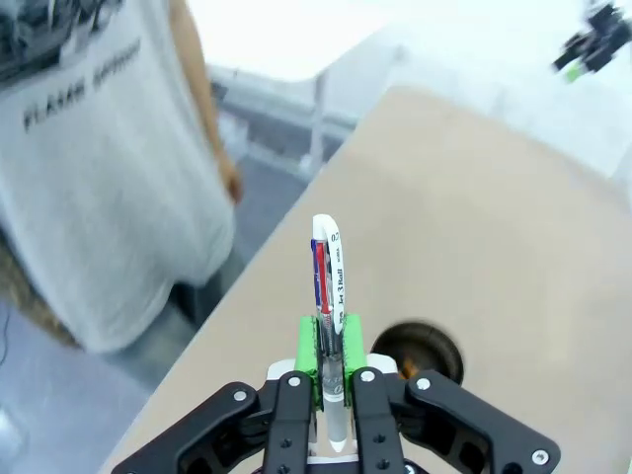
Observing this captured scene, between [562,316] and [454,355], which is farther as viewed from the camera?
[562,316]

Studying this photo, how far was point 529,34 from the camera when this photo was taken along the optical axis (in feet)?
3.75

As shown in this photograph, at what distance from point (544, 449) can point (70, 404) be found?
152.6cm

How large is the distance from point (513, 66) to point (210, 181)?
1.48 meters

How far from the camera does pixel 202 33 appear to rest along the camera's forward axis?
0.88m

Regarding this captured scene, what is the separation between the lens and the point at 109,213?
0.37 m

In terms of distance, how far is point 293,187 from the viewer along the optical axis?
1.78 metres

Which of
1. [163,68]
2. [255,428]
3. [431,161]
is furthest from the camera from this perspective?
[431,161]

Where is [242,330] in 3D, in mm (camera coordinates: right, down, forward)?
(-81, 99, 383)

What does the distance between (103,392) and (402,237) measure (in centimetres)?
126.0

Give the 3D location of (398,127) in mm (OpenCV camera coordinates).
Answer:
(149, -204, 610)

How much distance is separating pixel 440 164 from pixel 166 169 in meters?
0.42

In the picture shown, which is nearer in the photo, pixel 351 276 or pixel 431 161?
pixel 351 276

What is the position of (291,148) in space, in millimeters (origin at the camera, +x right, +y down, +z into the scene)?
(-133, -521, 1965)

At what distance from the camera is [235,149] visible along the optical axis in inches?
71.99

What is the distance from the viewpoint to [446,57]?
145.2 cm

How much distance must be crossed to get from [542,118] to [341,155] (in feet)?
4.58

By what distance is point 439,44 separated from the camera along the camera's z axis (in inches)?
55.97

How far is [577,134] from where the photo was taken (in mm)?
1319

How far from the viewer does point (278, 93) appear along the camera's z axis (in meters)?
2.15

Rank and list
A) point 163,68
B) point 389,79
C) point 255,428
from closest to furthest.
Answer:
point 255,428 → point 163,68 → point 389,79

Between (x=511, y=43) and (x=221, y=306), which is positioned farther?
(x=511, y=43)

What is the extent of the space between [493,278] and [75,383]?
1454 millimetres
